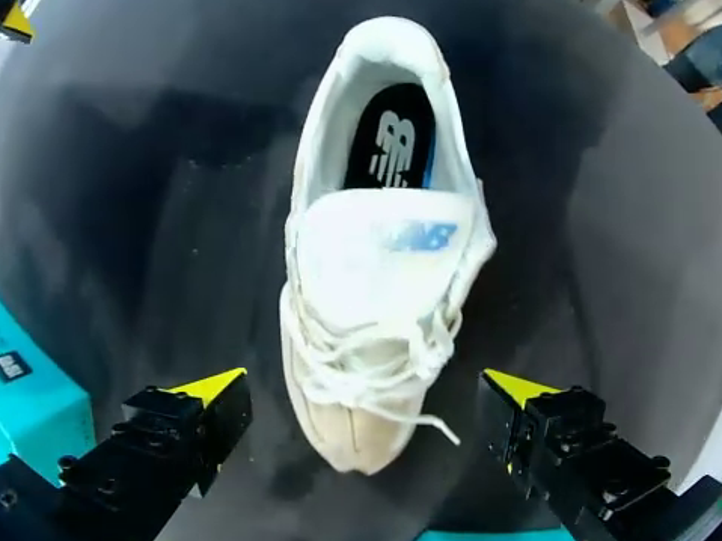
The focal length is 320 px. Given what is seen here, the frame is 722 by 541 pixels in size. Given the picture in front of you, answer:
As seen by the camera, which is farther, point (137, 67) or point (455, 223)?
point (137, 67)

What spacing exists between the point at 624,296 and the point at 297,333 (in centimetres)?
30.7

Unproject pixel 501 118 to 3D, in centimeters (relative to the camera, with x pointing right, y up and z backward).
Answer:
(11.8, 12.7, -22.8)

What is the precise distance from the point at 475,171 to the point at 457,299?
14.7 cm

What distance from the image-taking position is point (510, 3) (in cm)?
21.5

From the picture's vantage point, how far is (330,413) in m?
0.17

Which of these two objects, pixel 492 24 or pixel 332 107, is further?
pixel 492 24

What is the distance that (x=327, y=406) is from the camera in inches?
6.66

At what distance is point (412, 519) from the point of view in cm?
25.8

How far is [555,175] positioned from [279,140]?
23.5 cm

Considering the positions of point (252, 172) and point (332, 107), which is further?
point (252, 172)

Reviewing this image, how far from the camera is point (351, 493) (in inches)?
10.07

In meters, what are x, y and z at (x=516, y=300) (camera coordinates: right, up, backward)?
(0.127, -0.026, -0.240)

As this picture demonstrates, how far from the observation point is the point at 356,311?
0.433 feet

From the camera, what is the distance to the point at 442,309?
13.0 centimetres

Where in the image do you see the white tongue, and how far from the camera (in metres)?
[391,238], 0.128 metres

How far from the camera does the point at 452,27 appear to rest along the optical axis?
8.69 inches

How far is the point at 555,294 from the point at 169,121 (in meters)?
0.38
